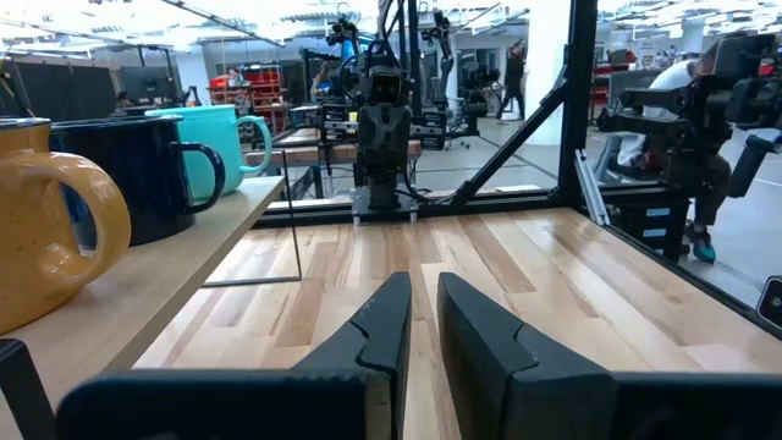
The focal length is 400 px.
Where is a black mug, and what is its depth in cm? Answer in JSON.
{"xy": [135, 147], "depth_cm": 28.1}
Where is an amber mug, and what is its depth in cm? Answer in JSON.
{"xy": [47, 269], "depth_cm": 20.0}
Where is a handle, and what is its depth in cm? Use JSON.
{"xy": [186, 146], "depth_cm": 31.4}
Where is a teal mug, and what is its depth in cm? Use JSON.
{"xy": [208, 126], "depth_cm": 39.6}
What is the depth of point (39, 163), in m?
0.186
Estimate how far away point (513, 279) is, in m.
0.527
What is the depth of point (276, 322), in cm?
46.3
